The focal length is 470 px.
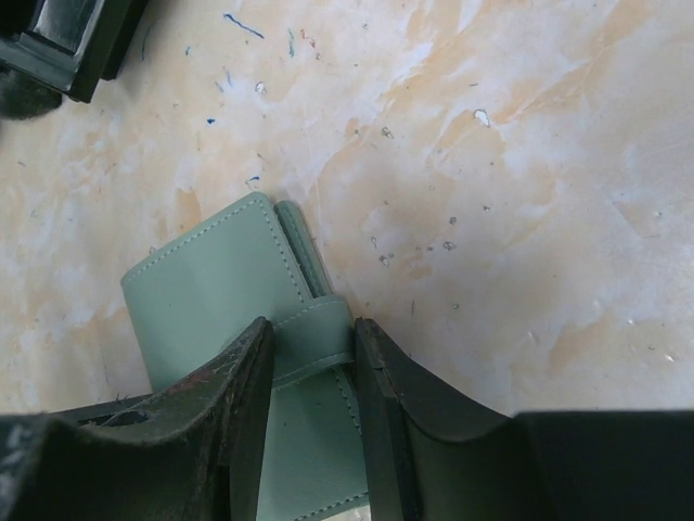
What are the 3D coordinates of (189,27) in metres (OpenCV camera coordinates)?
(-0.067, -0.099, 0.196)

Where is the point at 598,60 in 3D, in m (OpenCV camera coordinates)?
(0.068, -0.054, 0.129)

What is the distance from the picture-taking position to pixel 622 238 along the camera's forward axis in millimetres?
125

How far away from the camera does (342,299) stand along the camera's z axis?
0.15 metres

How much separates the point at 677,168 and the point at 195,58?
0.17 metres

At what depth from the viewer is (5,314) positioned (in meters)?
0.24

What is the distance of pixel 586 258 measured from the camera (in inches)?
5.03

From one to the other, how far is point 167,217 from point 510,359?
14.4 centimetres

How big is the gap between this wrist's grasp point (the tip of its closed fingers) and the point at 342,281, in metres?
0.02

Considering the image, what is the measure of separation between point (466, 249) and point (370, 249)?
3.1 centimetres

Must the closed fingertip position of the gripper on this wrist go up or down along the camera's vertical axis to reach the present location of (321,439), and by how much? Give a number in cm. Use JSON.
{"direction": "down", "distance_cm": 3.5}

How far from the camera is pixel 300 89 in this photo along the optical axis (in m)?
0.17

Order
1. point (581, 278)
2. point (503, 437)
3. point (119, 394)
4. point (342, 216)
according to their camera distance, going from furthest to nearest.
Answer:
point (119, 394)
point (342, 216)
point (581, 278)
point (503, 437)

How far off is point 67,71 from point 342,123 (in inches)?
4.29

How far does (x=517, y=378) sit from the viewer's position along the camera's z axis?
133 mm

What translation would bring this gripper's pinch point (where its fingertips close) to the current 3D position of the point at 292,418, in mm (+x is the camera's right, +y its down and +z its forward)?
(-9, 30, 3)

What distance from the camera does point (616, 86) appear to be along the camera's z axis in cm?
12.7

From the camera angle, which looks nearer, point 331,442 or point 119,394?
point 331,442

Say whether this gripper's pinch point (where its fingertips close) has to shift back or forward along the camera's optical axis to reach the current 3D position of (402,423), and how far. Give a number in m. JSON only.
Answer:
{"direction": "back", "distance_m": 0.074}

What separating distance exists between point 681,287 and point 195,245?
147 mm

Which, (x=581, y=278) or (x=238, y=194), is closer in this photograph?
(x=581, y=278)

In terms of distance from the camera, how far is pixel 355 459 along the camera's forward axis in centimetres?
14.4

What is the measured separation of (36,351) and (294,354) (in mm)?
164

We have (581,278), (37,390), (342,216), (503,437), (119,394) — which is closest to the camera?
(503,437)

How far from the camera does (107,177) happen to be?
213 mm

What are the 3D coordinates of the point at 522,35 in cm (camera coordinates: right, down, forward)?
(5.1, -6.6, 13.8)
